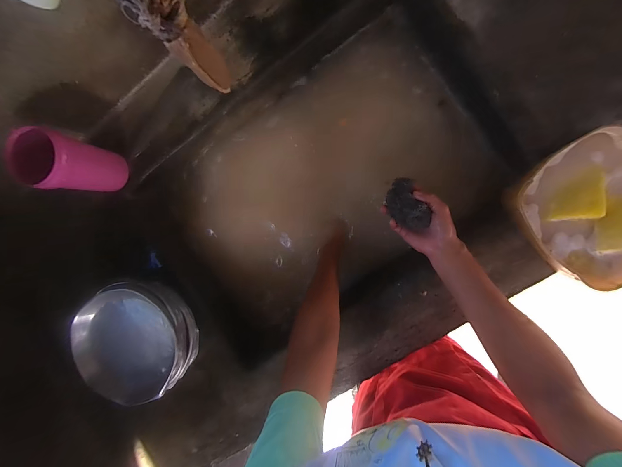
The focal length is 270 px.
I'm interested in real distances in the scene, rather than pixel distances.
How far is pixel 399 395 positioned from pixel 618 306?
1487 millimetres

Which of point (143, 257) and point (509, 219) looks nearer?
point (509, 219)

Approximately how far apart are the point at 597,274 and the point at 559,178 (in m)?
0.146

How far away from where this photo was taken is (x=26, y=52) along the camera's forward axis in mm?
374

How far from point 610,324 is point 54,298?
2.164 m

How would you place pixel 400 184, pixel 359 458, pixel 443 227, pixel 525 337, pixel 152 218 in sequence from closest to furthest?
pixel 359 458, pixel 525 337, pixel 443 227, pixel 400 184, pixel 152 218

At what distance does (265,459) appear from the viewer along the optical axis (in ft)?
0.856

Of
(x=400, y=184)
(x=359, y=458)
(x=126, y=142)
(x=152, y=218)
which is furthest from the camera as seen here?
(x=152, y=218)

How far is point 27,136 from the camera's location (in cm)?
41.2

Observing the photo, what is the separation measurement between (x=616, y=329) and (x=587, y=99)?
1493 millimetres

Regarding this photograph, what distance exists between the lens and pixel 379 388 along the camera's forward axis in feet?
1.959

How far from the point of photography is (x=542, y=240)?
0.396 metres

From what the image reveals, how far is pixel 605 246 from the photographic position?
15.39 inches

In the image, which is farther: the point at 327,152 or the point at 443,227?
the point at 327,152

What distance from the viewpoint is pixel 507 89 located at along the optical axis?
43.8 centimetres

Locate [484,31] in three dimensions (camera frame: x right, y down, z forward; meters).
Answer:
(0.274, -0.319, 0.431)

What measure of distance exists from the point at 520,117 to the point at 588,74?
10.6cm

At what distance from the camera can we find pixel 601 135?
372 mm

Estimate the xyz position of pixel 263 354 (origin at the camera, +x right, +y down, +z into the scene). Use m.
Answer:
(-0.099, 0.252, 0.566)

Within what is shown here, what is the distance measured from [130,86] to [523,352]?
0.753 meters

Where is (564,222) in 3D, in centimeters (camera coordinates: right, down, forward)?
(36.1, -1.6, 38.8)

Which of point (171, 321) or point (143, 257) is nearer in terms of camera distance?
point (171, 321)

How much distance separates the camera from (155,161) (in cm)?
54.6
